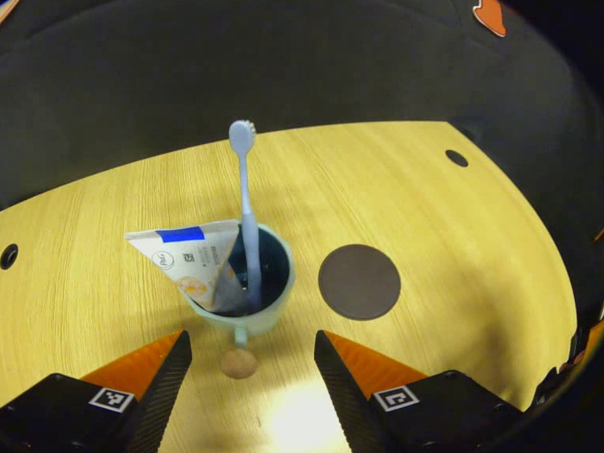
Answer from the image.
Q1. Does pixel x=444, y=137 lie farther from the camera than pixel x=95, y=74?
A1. yes

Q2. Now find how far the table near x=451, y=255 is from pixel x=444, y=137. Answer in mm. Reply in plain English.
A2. approx 403 millimeters

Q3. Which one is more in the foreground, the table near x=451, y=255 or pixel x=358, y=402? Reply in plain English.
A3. It looks like pixel x=358, y=402 is nearer.

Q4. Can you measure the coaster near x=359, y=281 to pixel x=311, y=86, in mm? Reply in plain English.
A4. Best guess: 334 millimeters.

